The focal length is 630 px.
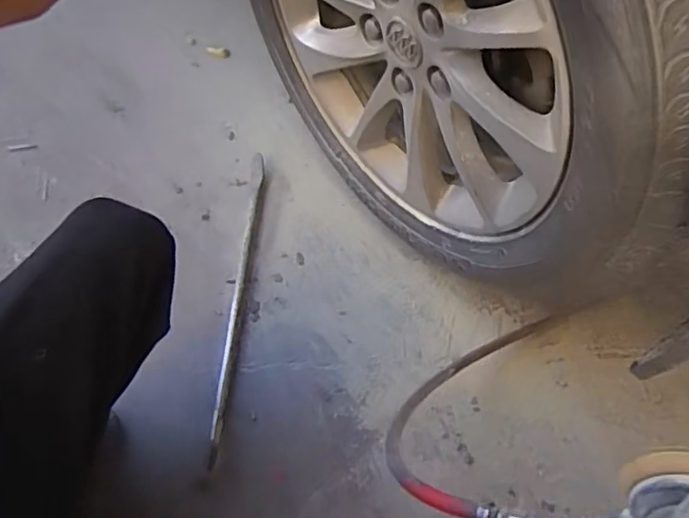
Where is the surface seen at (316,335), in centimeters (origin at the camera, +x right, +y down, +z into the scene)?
(-3.9, 10.6, 87.4)

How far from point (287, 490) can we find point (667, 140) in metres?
0.582

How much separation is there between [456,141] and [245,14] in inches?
24.23

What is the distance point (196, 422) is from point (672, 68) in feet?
2.148

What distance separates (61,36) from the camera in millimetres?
1035

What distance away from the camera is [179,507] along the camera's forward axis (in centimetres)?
76.0

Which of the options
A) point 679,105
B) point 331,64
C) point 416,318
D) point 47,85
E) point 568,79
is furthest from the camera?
point 47,85

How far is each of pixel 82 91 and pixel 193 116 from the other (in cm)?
18.6

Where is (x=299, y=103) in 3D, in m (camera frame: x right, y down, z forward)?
(-0.065, -0.225, 0.906)

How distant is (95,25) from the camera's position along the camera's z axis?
105.4 cm

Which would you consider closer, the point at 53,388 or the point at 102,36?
the point at 53,388

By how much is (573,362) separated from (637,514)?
0.415m

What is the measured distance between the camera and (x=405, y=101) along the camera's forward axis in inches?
29.52

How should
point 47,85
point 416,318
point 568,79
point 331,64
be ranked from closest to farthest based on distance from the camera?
1. point 568,79
2. point 331,64
3. point 416,318
4. point 47,85

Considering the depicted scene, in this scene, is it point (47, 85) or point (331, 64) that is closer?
point (331, 64)

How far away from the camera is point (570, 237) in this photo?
1.950 ft

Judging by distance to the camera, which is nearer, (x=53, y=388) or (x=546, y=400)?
(x=53, y=388)

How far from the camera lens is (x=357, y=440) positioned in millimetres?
814

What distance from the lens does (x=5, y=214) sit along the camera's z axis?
940 mm

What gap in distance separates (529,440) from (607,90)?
517mm

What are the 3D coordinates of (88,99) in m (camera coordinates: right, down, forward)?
(-0.418, -0.261, 1.025)

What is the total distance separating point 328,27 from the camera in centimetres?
79.7

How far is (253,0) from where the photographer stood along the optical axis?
2.723 ft
